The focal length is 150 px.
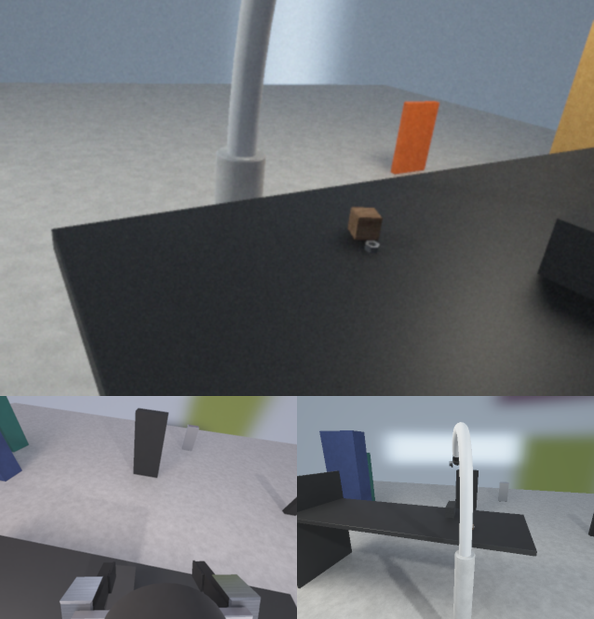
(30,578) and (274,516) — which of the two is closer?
(30,578)

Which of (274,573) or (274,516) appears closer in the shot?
(274,573)

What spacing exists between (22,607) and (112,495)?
4.359 feet

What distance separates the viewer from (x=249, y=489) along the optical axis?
2.023 metres

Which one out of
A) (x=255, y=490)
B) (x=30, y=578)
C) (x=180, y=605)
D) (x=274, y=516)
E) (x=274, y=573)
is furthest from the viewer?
(x=255, y=490)

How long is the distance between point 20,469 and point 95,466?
0.883m

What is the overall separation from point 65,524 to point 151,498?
900 millimetres

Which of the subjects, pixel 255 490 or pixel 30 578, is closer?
pixel 30 578

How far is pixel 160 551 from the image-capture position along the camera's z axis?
3.980ft

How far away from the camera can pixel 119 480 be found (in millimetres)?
1873

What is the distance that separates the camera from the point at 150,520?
1.434 m

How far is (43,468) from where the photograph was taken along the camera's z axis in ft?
6.184

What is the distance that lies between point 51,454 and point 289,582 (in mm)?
3071

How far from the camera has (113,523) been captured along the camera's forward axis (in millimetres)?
1363

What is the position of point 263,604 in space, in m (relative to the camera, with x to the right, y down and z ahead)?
(0.349, 0.297, 0.452)

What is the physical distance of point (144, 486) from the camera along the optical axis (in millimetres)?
1824

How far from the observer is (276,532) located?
1508 mm

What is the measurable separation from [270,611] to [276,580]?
3.209 ft

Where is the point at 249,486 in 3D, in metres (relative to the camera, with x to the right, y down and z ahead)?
(1.425, -0.287, 2.081)

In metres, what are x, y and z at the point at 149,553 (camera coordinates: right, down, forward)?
(-0.001, 0.377, 1.186)

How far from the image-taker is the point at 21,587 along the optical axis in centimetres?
41.0

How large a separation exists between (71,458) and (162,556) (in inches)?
76.69

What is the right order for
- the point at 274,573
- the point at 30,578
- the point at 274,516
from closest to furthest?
the point at 30,578
the point at 274,573
the point at 274,516
